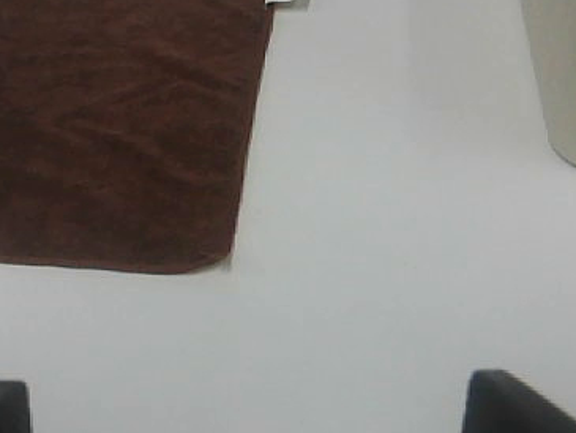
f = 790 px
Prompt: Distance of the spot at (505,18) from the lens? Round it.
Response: Estimated at 62 cm.

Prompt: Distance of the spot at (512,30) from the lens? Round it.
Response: Estimated at 61 cm.

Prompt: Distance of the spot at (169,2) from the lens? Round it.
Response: Estimated at 63 cm.

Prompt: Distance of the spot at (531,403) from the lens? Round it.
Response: Estimated at 11 cm.

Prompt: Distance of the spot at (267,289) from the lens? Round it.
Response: Estimated at 45 cm.

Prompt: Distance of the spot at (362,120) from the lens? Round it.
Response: Estimated at 54 cm.

